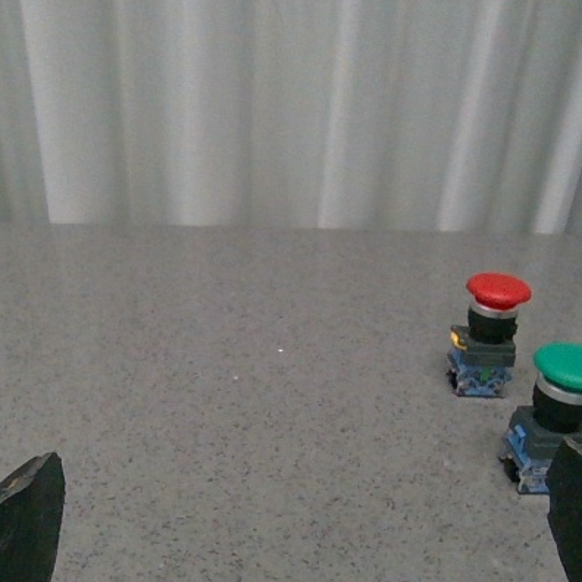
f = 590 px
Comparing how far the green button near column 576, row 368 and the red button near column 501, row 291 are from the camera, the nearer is the green button.
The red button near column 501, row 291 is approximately 3.8cm in width.
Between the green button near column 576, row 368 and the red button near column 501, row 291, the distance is 8.9cm.
